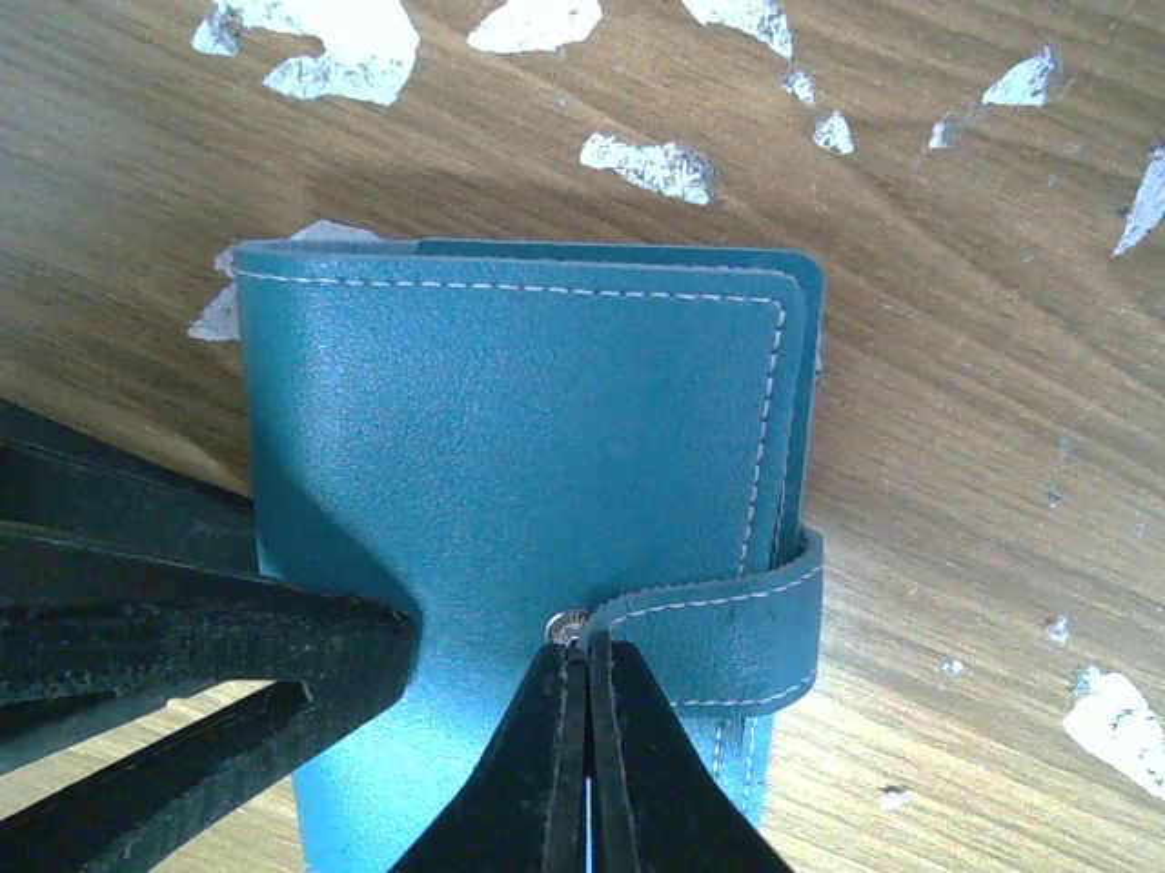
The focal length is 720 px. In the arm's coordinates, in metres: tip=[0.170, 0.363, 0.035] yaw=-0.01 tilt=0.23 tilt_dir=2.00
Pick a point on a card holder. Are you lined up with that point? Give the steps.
Card holder: at (512, 419)
Where the gripper would land: (603, 595)
Gap right in the picture: about -0.010 m
Gap up in the picture: about 0.036 m
Picture right, in the arm's axes = (cos(yaw), sin(yaw)) = (cos(-0.01), sin(-0.01)) = (1.000, -0.010)
Picture up, in the arm's axes = (-sin(yaw), cos(yaw)) = (0.010, 1.000)
Move = gap right * picture right + gap up * picture up = -0.010 * (1.000, -0.010) + 0.036 * (0.010, 1.000) = (-0.010, 0.036) m
New position = tip + move = (0.170, 0.363) + (-0.010, 0.036) = (0.160, 0.399) m
Distance to move = sqrt((-0.010)^2 + 0.036^2) = 0.037 m
Lined up (within 0.02 m)? 0.037 >= 0.02, so no
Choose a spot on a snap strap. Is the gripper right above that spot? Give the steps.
Snap strap: at (729, 626)
Where the gripper would land: (603, 595)
Gap right in the picture: about 0.019 m
Gap up in the picture: about 0.006 m, after correcting for the viewing angle (in raw pixels, the point is below the landing spot)
Picture right, in the arm's axes = (cos(yaw), sin(yaw)) = (cos(-0.01), sin(-0.01)) = (1.000, -0.010)
Picture up, in the arm's axes = (-sin(yaw), cos(yaw)) = (0.010, 1.000)
Move = gap right * picture right + gap up * picture up = 0.019 * (1.000, -0.010) + 0.006 * (0.010, 1.000) = (0.019, 0.006) m
New position = tip + move = (0.170, 0.363) + (0.019, 0.006) = (0.189, 0.369) m
Distance to move = sqrt(0.019^2 + 0.006^2) = 0.01992 m
Lined up (within 0.02 m)? 0.01992 < 0.02, so yes
